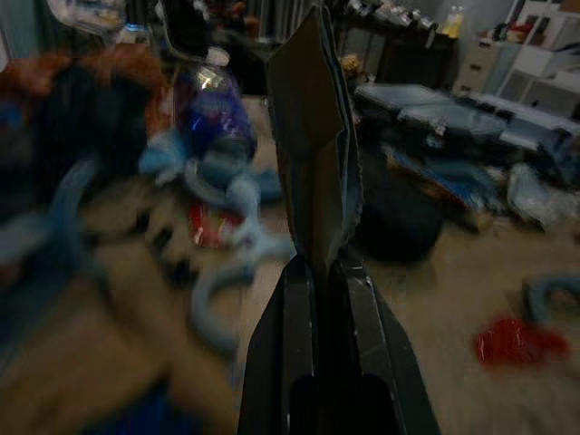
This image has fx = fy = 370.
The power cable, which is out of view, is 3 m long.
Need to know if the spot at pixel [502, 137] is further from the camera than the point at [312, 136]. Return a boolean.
true

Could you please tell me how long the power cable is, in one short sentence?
The power cable is 3 m long.

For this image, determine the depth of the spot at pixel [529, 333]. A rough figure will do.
It's about 24 cm away.

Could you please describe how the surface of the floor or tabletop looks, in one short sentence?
It is a plain brownish surface that looks blurry and dimly lit.

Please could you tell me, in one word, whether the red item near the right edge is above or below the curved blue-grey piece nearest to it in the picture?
Below

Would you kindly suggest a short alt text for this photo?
Gripper above a dim, cluttered surface

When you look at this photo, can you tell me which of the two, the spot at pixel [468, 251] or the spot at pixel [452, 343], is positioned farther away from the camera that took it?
My answer is the spot at pixel [468, 251].

